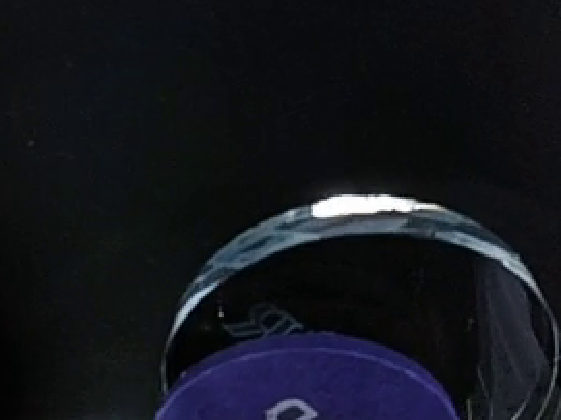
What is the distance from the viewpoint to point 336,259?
9.0 cm

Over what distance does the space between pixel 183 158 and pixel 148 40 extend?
0.016 metres

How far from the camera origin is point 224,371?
0.090m

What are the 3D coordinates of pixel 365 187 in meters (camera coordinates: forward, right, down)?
(0.092, 0.011, -0.003)

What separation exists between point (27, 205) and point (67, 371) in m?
0.029

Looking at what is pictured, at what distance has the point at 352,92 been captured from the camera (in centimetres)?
8.6

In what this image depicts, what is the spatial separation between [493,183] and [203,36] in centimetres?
4.3

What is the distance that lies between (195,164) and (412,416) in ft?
0.146

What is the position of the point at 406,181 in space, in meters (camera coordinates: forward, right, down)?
(0.092, 0.017, -0.004)

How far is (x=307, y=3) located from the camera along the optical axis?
0.267ft

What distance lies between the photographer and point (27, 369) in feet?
0.353

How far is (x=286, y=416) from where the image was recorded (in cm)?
9.2

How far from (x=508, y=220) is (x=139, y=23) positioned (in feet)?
0.183

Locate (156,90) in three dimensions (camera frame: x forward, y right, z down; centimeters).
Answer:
(8.7, -1.6, -1.5)

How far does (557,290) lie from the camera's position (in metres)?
0.100

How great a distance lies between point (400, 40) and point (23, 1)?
47 mm

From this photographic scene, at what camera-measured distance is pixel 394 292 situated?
0.300ft

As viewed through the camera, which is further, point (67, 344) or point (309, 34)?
point (67, 344)

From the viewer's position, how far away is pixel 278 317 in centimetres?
9.4
